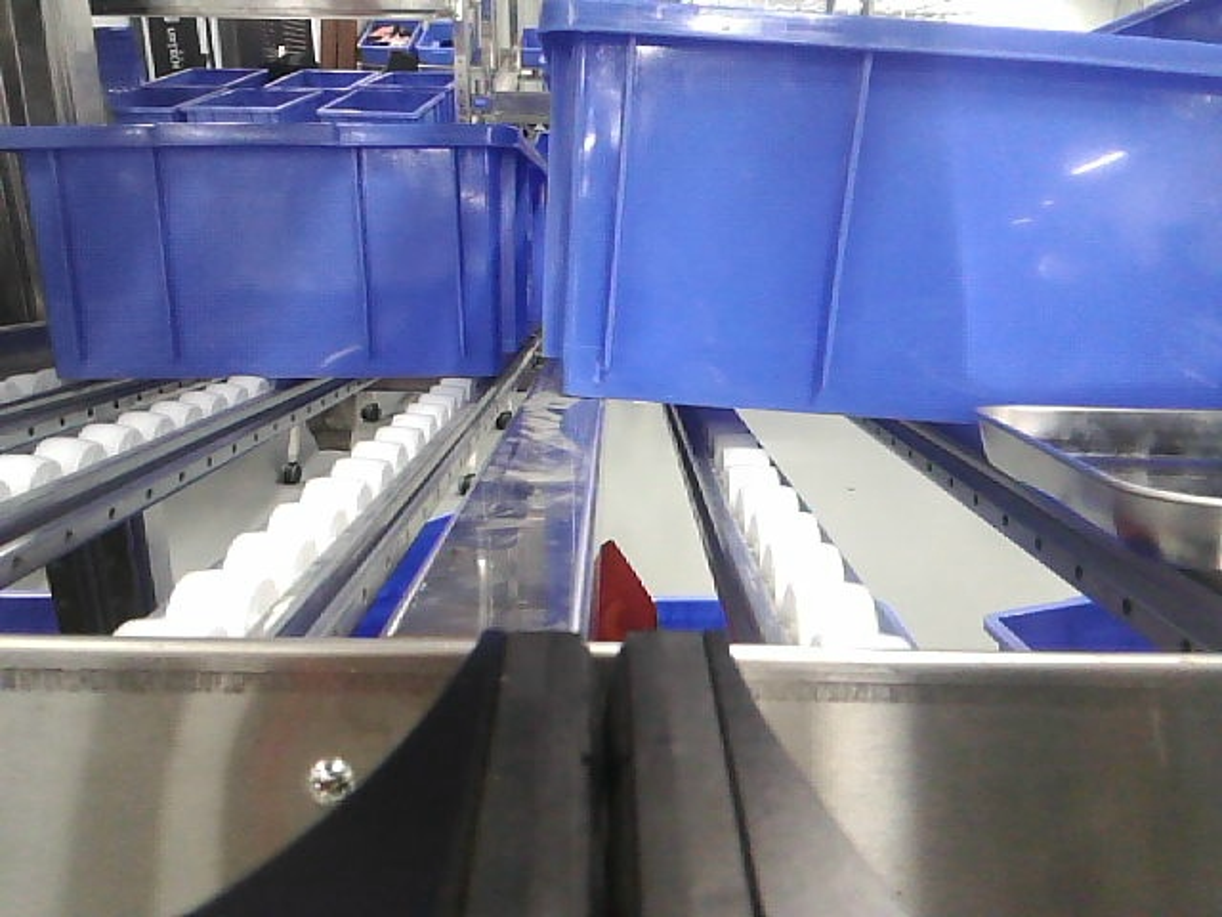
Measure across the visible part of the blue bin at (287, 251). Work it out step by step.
Physical size ≈ 32.1 cm
Edge pixels: (39, 251), (514, 251)
Size in the image = 514 − 39 = 475 px
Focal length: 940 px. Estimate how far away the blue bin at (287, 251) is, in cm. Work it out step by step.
Depth = focal length × physical size / size in the image = 940 × 32.1 / 475 = 63.5 cm
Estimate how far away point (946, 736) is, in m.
0.165
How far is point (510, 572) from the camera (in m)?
0.272
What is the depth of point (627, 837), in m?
0.074
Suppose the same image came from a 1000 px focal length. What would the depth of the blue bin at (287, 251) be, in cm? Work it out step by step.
Depth = focal length × physical size / size in the image = 1000 × 32.1 / 475 = 67.6 cm
